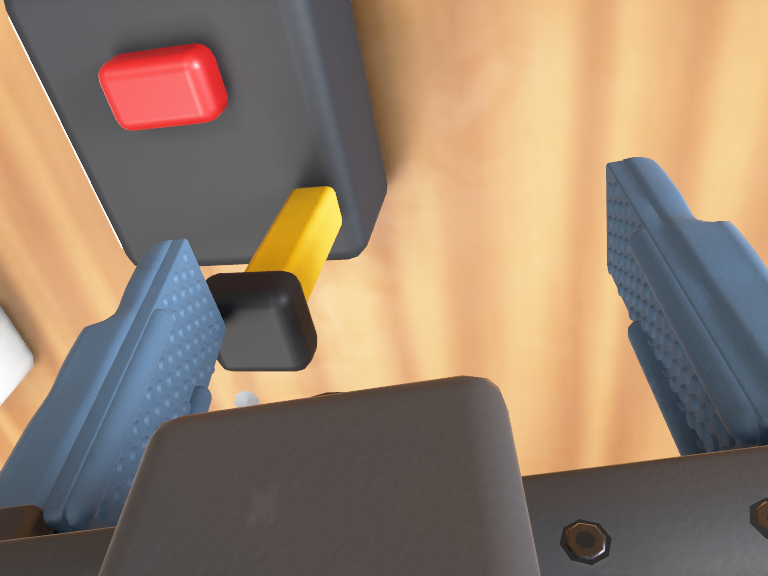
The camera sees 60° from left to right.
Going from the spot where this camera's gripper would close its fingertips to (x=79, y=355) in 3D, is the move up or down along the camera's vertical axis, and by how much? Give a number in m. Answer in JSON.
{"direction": "down", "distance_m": 0.021}

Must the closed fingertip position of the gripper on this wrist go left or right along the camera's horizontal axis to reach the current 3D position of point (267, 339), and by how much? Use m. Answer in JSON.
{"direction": "left", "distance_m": 0.034}

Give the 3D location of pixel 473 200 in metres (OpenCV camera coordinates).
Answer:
(0.037, -0.037, 0.280)

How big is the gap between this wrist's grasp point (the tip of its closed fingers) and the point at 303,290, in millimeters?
44

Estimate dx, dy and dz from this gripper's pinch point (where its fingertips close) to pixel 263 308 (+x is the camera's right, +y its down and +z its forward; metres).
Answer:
(-0.034, 0.014, 0.009)

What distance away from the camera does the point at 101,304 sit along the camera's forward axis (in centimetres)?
36.1

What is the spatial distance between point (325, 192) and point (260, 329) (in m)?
0.064

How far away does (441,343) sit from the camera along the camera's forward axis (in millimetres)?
332

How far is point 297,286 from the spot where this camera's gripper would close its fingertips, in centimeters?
3.1

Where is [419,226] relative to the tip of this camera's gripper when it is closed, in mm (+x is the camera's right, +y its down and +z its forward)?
(12, -18, 134)

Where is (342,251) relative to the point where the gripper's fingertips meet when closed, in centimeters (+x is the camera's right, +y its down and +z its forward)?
(-1.9, -0.4, 8.2)

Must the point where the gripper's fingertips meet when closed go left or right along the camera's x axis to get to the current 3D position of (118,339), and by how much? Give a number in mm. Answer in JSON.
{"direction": "left", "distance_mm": 54}

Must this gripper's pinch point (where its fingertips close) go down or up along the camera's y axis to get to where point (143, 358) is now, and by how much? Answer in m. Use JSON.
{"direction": "down", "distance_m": 0.021}

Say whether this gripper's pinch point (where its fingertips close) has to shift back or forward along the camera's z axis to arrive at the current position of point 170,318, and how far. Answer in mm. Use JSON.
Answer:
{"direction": "back", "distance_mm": 24}

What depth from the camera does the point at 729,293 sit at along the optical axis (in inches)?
4.04

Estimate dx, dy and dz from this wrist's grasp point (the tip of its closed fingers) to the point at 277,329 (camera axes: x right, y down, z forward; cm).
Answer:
(-3.1, 1.9, 1.2)

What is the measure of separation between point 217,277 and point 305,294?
0.090 feet

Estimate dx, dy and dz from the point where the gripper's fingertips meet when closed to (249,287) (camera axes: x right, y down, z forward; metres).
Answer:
(-0.038, 0.008, 0.012)

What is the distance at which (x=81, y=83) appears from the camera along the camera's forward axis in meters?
0.218
